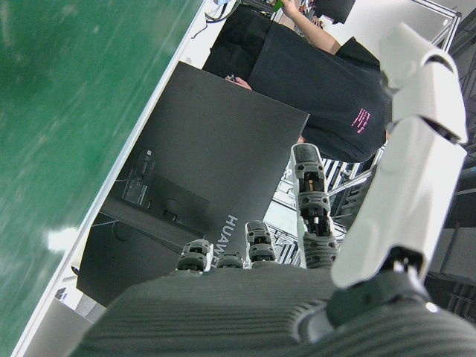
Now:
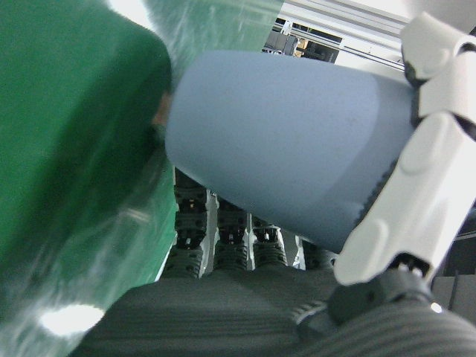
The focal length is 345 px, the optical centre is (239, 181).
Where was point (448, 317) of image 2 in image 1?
on the gripper
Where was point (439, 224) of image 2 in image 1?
moved
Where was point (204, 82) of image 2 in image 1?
out of view
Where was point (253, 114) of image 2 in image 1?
out of view
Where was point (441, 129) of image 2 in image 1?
moved
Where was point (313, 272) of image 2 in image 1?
on the gripper
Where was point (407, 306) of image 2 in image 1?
on the gripper
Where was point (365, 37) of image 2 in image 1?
out of view
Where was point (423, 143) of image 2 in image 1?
moved
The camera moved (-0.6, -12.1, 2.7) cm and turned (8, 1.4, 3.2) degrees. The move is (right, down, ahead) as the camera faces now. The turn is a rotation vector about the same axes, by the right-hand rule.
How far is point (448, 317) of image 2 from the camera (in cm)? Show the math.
Match in image 1: it moves with the camera, so can't triangulate
Depth by eye ≈ 6.2 cm
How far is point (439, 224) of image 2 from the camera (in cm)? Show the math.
Match in image 1: it moved, so can't triangulate
Depth by eye ≈ 7.0 cm
